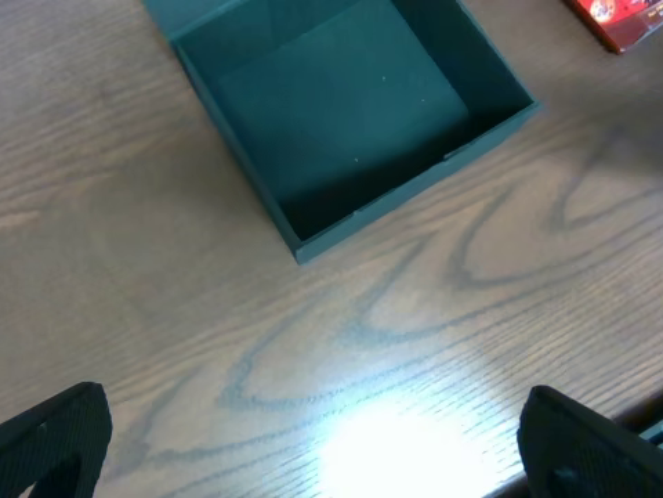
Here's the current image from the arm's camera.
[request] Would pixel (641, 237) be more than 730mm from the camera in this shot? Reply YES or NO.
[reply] NO
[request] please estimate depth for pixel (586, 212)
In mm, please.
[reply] 388mm
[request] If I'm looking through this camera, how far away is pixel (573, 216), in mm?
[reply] 387mm
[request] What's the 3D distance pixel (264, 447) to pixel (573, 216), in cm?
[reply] 31.8cm
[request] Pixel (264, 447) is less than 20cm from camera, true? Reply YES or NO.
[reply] NO
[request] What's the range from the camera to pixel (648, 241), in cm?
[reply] 38.6cm
